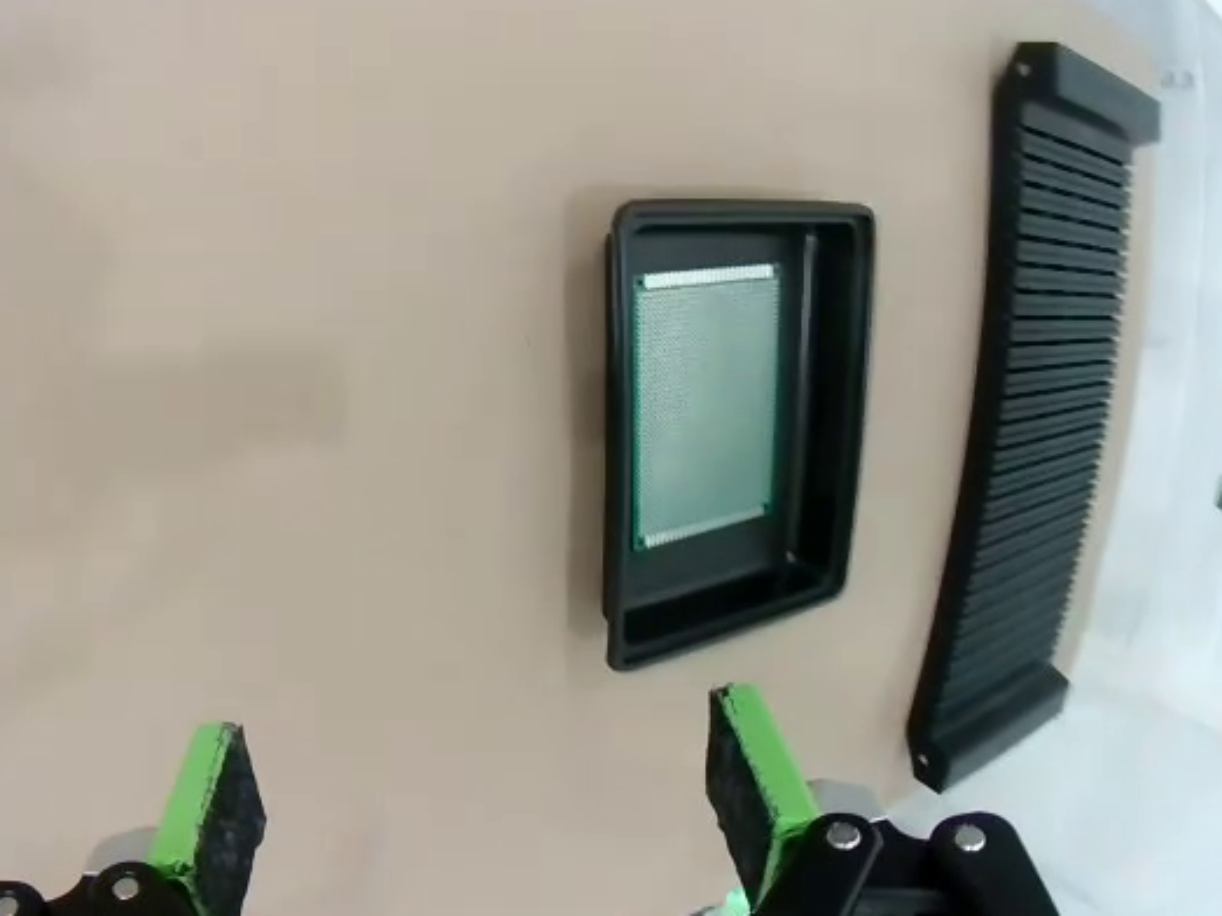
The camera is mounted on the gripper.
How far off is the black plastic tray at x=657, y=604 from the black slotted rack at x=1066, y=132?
Best guess: 379 mm.
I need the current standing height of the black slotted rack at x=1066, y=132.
It's 44 mm tall.
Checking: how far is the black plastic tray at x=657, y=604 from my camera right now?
372 mm from the camera.
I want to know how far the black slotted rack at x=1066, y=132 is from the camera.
Its depth is about 400 mm.
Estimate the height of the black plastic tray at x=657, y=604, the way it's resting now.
Its top is 31 mm up.
